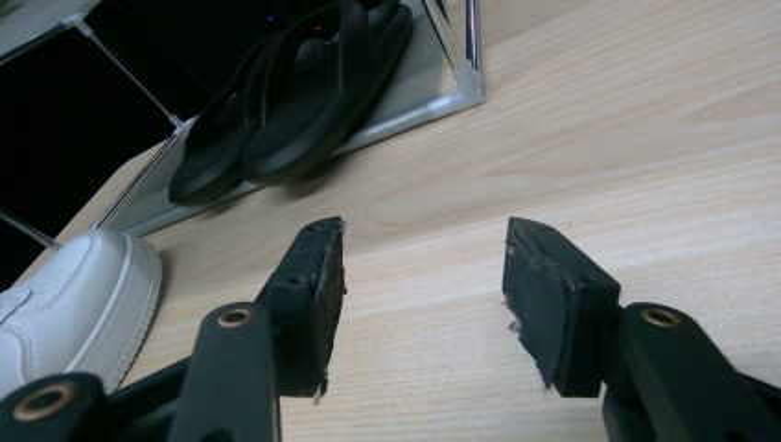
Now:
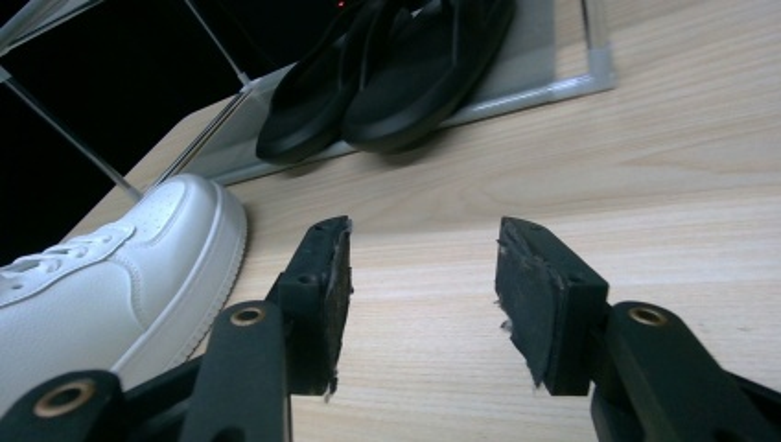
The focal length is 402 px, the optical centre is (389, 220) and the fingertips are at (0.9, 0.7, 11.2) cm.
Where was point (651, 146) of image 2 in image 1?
[509, 156]
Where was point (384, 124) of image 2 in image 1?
[277, 157]
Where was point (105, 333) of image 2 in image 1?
out of view
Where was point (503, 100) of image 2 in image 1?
[390, 122]
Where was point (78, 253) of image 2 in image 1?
out of view
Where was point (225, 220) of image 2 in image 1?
[135, 270]
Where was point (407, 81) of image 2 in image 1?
[305, 113]
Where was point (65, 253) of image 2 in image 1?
out of view
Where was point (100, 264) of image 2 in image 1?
out of view
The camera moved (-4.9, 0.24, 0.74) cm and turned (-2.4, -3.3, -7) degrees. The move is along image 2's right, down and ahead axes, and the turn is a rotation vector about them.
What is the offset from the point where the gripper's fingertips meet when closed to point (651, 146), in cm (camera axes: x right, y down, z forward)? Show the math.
Same point in image 1: (509, 156)
Lens distortion: small
Corrected for the turn = (509, 156) rotated by (2.4, 3.3, 7) degrees = (544, 154)
Disparity in x = 544 - 651 = -107 px
Pixels from centre = 544 - 389 = 155 px
Depth = (focal length * move right - pixels from centre * move ahead) / disparity = (402 * (-4.9) - 155 * 0.74) / (-107) = (-1969.8 - 114.7) / (-107) = -2084.5 / (-107) = 19.5 cm
Right of the camera = (x - centre x) * depth / focal length = (651 - 389) * 19.5 / 402 = 12.7 cm
Down from the camera = (y - centre y) * depth / focal length = (146 - 220) * 19.5 / 402 = -3.6 cm
From the fingertips = (right, down, depth) - fingertips = (12.7, -3.6, 19.5) - (0.9, 0.7, 11.2) = (11.8, -4.3, 8.3) cm
Would the fingertips close on that exact spot? no
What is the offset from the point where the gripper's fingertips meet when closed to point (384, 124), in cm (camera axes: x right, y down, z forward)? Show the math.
Same point in image 1: (277, 157)
Lens distortion: small
Corrected for the turn = (277, 157) rotated by (2.4, 3.3, 7) degrees = (310, 129)
Disparity in x = 310 - 384 = -74 px
Pixels from centre = 310 - 389 = -79 px
Depth = (focal length * move right - pixels from centre * move ahead) / disparity = (402 * (-4.9) - (-79) * 0.74) / (-74) = (-1969.8 - (-58.46)) / (-74) = -1911.34 / (-74) = 25.8 cm
Right of the camera = (x - centre x) * depth / focal length = (384 - 389) * 25.8 / 402 = -0.3 cm
Down from the camera = (y - centre y) * depth / focal length = (124 - 220) * 25.8 / 402 = -6.2 cm
From the fingertips = (right, down, depth) - fingertips = (-0.3, -6.2, 25.8) - (0.9, 0.7, 11.2) = (-1.2, -6.9, 14.6) cm
Would the fingertips close on that exact spot? no
